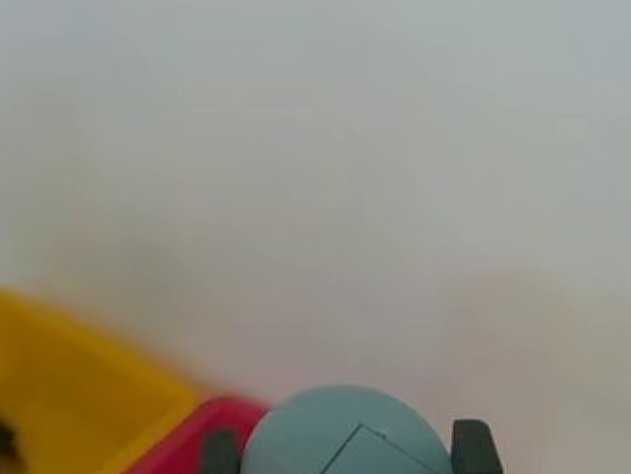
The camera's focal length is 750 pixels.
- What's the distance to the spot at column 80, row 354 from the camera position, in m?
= 0.436
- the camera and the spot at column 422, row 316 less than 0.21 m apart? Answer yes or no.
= no
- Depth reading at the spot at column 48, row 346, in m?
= 0.451
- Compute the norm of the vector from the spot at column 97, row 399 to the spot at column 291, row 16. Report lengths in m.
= 0.263
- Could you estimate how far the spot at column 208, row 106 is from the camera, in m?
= 0.348
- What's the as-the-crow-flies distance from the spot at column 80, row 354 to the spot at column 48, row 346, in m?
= 0.029
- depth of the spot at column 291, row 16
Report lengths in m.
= 0.304
